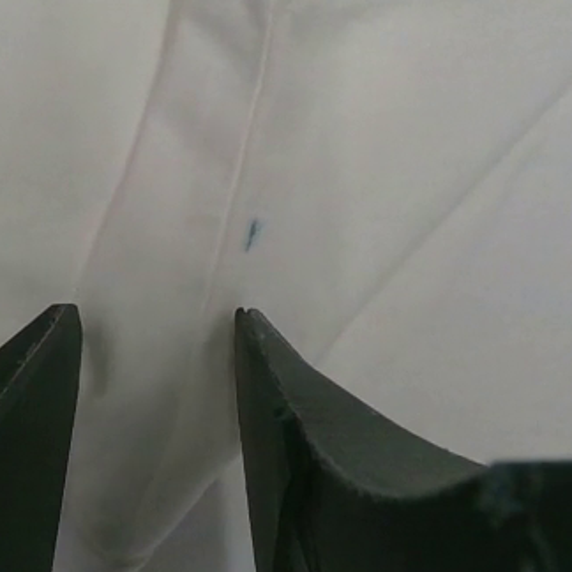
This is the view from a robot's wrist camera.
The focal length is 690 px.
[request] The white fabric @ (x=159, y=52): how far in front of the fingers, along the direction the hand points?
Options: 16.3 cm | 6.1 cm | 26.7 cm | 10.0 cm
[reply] 6.1 cm
